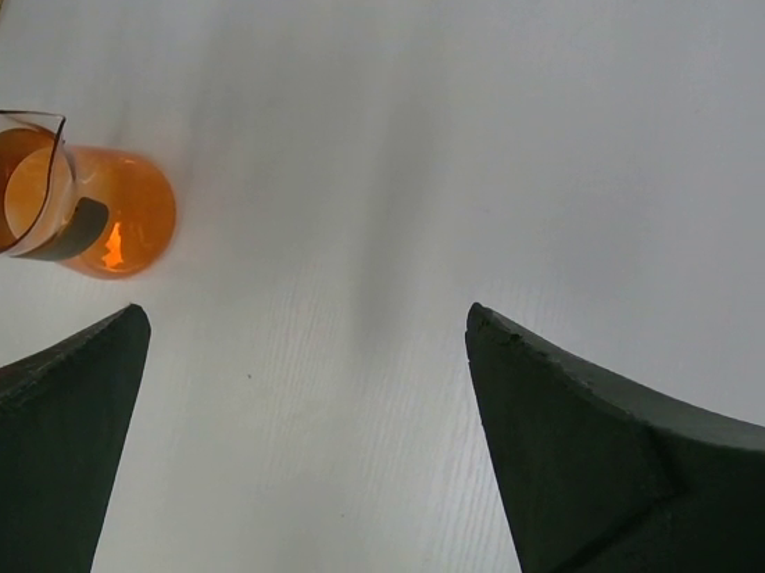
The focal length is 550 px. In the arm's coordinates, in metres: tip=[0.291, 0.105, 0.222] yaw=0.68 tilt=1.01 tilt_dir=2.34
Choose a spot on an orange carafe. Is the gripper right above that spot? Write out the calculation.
Orange carafe: pixel (7, 190)
Spot straight below the gripper: (358, 318)
Offset right in the image ≈ -0.175 m
Offset up in the image ≈ 0.065 m
Image right, in the arm's axes = (cos(yaw), sin(yaw)) = (cos(0.68), sin(0.68)) = (0.778, 0.629)
Image up, in the arm's axes = (-sin(yaw), cos(yaw)) = (-0.629, 0.778)
Move = offset right × image right + offset up × image up = -0.175 × (0.778, 0.629) + 0.065 × (-0.629, 0.778) = (-0.177, -0.060) m
Goal = tip + move = (0.291, 0.105) + (-0.177, -0.060) = (0.114, 0.045) m
Distance to move = √((-0.177)² + (-0.060)²) = 0.187 m
Lined up (within 0.02 m)? 0.187 ≥ 0.02, so no
